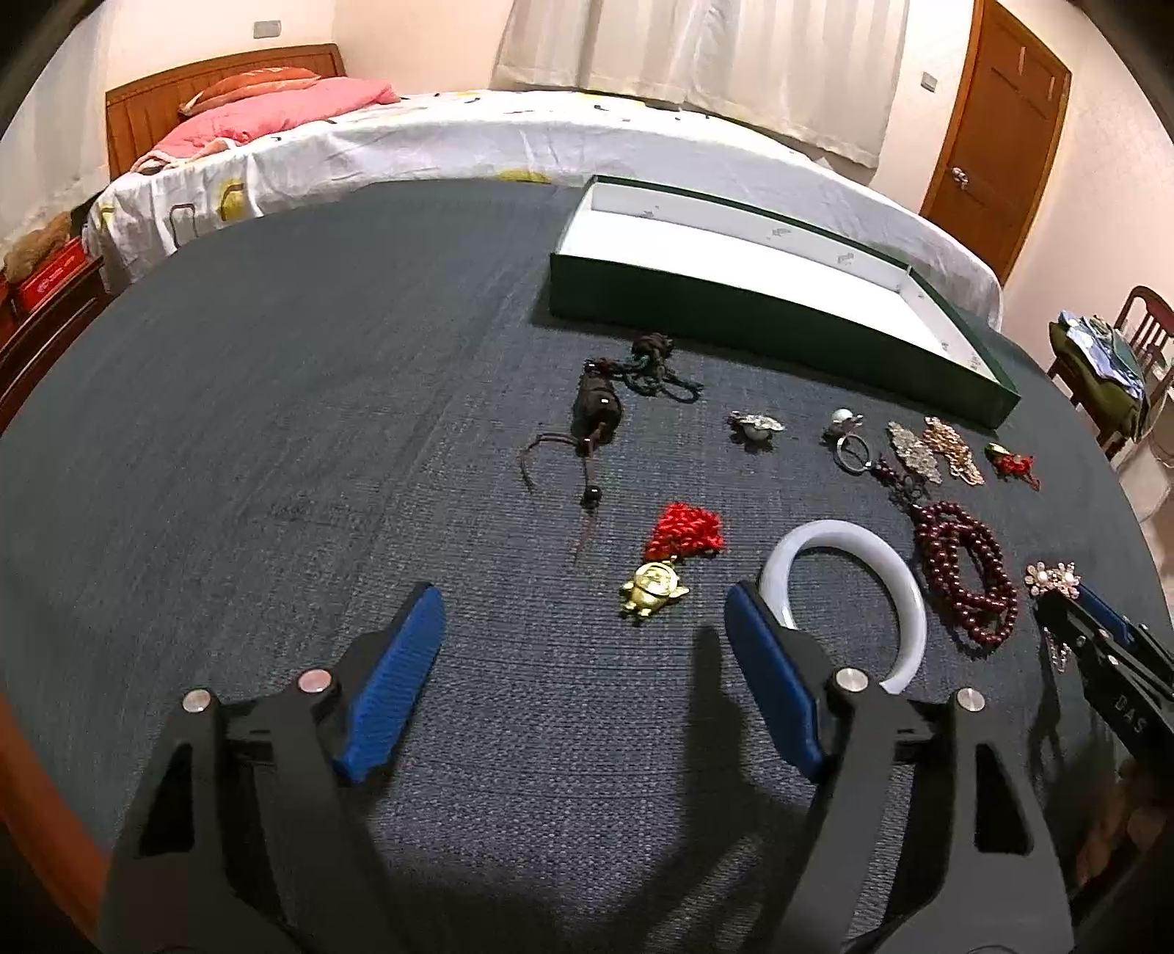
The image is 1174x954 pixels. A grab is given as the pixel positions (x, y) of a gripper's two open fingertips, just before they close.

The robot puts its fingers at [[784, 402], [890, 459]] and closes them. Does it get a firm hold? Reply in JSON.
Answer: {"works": true}

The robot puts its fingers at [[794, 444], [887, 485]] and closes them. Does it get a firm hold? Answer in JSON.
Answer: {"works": false, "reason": "misses"}

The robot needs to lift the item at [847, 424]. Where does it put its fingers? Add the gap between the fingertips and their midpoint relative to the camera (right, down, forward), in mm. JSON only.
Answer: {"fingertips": [[798, 405], [878, 462]], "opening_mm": 48, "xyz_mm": [117, -19, 185]}

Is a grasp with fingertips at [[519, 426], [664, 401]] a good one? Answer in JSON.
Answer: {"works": true}

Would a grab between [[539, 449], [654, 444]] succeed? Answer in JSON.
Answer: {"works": false, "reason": "slips"}

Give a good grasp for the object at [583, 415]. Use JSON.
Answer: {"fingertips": [[523, 424], [712, 387]]}

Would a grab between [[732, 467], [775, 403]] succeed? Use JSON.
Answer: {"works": true}

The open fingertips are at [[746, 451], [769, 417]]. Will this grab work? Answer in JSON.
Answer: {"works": true}

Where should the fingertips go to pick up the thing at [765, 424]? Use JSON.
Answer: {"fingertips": [[747, 454], [762, 412]]}

